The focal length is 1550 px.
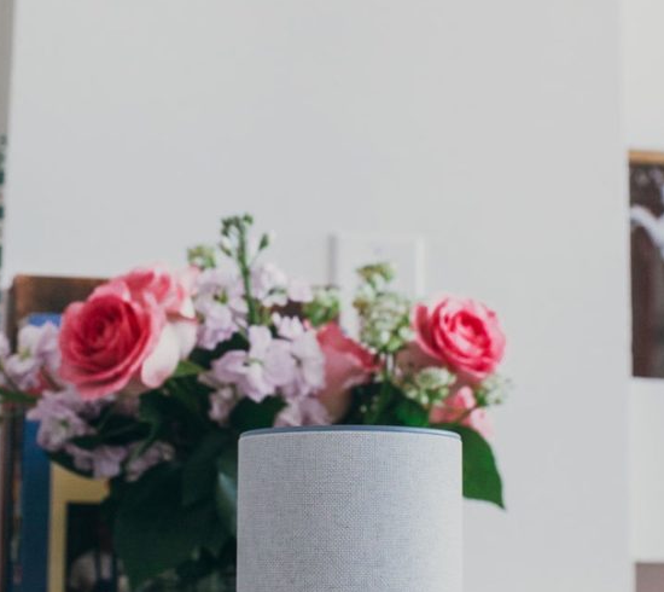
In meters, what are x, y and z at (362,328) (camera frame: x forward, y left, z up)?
(1.07, -0.02, -0.02)

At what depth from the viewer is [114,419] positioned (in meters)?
1.13

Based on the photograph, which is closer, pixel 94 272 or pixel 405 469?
pixel 405 469

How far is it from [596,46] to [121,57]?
0.49 meters

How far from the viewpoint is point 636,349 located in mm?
1899

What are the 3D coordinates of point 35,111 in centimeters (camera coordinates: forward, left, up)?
(148, 28, 17)

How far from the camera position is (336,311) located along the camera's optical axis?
3.61ft

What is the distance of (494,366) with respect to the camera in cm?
107

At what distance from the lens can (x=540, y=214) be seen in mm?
1584

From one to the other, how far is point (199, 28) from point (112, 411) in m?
0.53

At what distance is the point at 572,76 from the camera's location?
1.61 metres

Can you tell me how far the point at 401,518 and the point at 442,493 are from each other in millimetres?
24

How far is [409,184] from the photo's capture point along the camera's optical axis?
5.10 feet

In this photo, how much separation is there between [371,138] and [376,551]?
37.0 inches

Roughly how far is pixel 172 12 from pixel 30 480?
0.47 m

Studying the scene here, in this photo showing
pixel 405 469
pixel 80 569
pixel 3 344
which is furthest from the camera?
pixel 80 569

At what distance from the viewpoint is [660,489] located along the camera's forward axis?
1.65m

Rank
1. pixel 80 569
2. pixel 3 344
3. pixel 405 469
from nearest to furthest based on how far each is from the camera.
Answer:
1. pixel 405 469
2. pixel 3 344
3. pixel 80 569

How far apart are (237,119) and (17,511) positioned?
431 mm

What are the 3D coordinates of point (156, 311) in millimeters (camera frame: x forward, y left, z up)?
(1032, 116, -10)

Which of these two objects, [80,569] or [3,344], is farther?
[80,569]

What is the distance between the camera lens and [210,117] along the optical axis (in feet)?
4.97

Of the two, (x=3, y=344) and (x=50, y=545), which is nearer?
(x=3, y=344)
